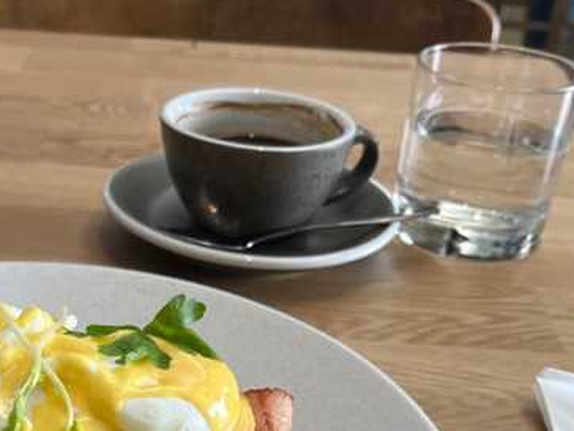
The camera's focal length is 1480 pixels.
**Estimate how far from the lens the grey coffee cup is.
A: 41.3 in
B: 24.5 in**
B

**Estimate how far from the lens the micro green garnish at (29, 382) is.
A: 8.9 in
B: 34.2 in
C: 4.5 in
D: 17.4 in**
D

**Estimate how far from the lens the white saucer is.
A: 25.7 in
B: 46.7 in
C: 14.1 in
D: 85.0 in**
A

**Estimate how far from the lens the clear drinking glass is.
A: 26.3 in
B: 15.4 in**
A

**Estimate how far from the lens the spot at pixel (491, 213) is.
A: 7.0 in
B: 26.7 in
C: 13.7 in**
B

**Estimate how far from the lens the spot at pixel (547, 307) is.
A: 48.2 in
B: 92.4 in
C: 25.2 in**
C

**Estimate the distance between the camera and the spot at pixel (450, 212).
A: 26.7 in
B: 5.0 in
C: 15.3 in
D: 8.8 in**
A

**Calculate the distance from the micro green garnish at (29, 382) to the grey coffee cup at (260, 157).
A: 14.6 in
B: 8.7 in**
B

